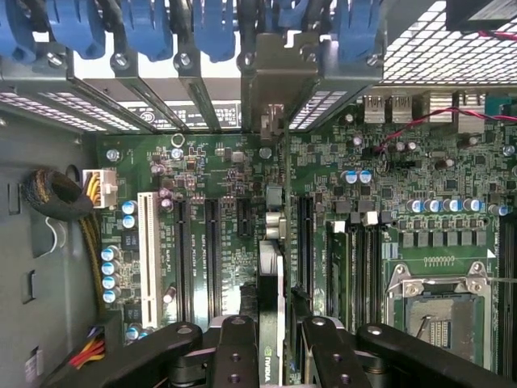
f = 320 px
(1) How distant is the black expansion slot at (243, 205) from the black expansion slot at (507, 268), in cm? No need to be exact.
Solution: 19
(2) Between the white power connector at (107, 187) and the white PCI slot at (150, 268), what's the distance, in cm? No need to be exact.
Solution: 6
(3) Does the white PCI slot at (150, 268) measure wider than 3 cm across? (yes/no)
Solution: No.
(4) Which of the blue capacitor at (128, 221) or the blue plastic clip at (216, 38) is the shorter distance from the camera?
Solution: blue plastic clip
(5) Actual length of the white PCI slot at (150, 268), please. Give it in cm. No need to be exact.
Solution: 9
